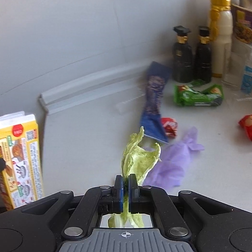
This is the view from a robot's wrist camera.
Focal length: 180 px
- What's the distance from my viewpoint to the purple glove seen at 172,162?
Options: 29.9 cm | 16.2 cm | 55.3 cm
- 29.9 cm
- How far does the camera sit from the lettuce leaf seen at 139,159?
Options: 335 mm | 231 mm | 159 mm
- 159 mm
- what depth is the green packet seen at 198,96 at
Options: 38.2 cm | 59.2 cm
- 38.2 cm
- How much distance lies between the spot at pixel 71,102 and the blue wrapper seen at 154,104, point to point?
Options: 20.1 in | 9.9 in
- 9.9 in
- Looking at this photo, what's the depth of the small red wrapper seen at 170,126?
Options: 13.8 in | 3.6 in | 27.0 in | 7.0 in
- 13.8 in
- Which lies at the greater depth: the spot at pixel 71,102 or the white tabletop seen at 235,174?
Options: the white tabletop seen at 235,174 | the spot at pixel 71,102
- the spot at pixel 71,102
